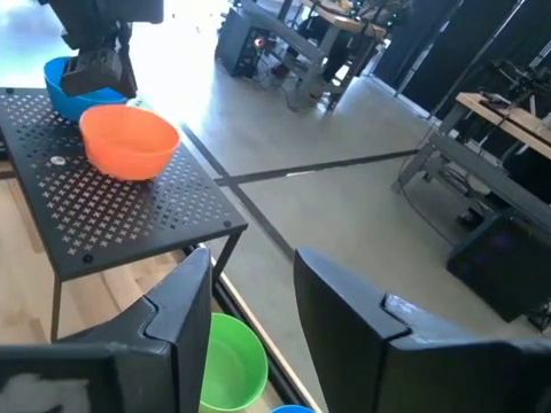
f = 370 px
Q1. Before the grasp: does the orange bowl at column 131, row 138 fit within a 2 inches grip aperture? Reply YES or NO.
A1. NO.

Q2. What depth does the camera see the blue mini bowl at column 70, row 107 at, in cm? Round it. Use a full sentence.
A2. The blue mini bowl at column 70, row 107 sits 48 centimetres from the camera.

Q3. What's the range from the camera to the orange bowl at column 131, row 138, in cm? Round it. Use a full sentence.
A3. The distance from the camera to the orange bowl at column 131, row 138 is 49 centimetres.

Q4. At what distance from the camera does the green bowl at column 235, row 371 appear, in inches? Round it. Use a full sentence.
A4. Relative to the camera, the green bowl at column 235, row 371 sits at a depth of 19 inches.

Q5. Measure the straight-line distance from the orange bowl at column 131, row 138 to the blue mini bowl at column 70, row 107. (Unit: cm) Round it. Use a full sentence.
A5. The actual distance between the orange bowl at column 131, row 138 and the blue mini bowl at column 70, row 107 is close to 9 centimetres.

